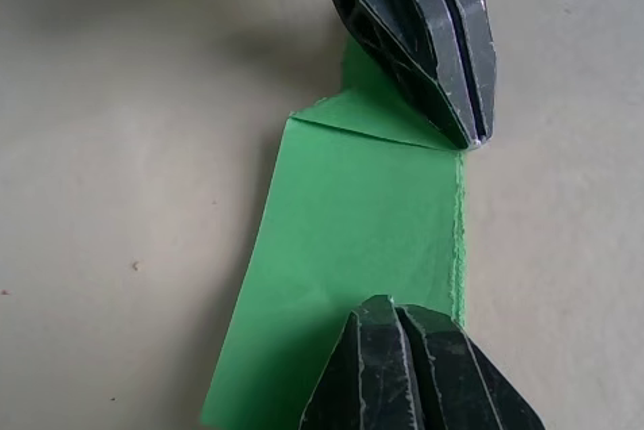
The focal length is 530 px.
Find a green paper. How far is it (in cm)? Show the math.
Position in the image: (363, 217)
Edge pixels: (253, 253), (462, 314)
Size in pixels = √((462 - 253)² + (314 - 253)²) = 218 px
Physical size ≈ 4.6 cm
Distance from the camera = focal length × physical size / size in pixels = 530 × 4.6 / 218 = 11.2 cm
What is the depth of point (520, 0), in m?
0.150
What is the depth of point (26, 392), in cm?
10.7
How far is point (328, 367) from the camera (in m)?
0.076
